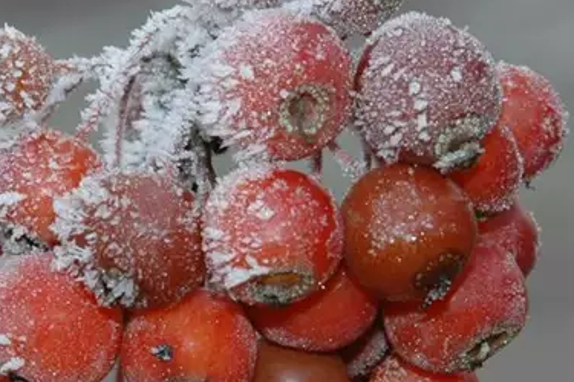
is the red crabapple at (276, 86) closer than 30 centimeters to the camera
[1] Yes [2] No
1
